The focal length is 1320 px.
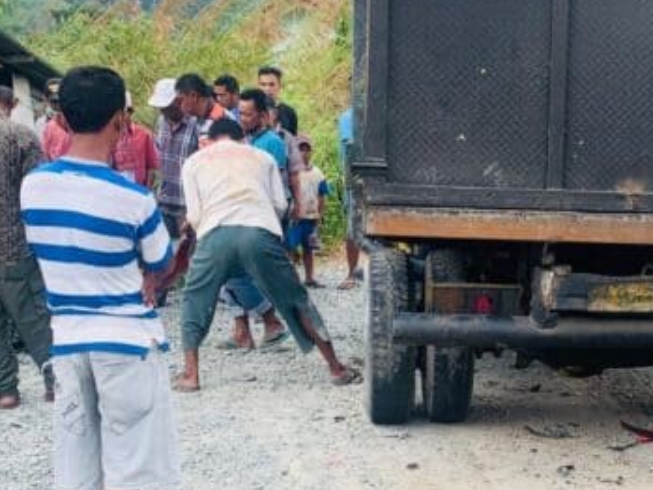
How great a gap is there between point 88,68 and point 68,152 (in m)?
0.28

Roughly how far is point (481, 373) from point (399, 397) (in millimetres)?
1611

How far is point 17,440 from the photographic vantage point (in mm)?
6656

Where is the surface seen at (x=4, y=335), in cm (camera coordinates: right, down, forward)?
(-172, 51, 760)

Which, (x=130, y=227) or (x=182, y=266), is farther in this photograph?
(x=182, y=266)

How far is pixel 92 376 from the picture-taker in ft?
14.0

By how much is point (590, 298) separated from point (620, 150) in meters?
0.63

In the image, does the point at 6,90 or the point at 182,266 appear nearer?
the point at 182,266

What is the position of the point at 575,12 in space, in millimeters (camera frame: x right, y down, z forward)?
(1017, -957, 5409)

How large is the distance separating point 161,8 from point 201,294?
54.9 ft

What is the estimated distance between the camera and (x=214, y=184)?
7.58 m

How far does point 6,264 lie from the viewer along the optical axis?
24.6 ft

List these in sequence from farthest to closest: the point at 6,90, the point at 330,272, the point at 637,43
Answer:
the point at 330,272, the point at 6,90, the point at 637,43

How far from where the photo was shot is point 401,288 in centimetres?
599

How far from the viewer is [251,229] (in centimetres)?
746

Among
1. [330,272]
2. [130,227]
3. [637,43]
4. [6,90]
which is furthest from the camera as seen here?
[330,272]

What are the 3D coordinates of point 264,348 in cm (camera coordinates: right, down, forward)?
(-39, 68, 882)

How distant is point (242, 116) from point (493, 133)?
12.7 feet

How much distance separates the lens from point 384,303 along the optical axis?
610 cm

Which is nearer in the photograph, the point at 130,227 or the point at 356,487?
the point at 130,227

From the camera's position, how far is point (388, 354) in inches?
247

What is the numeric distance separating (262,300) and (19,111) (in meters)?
5.56

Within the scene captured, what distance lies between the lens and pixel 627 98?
17.8 feet
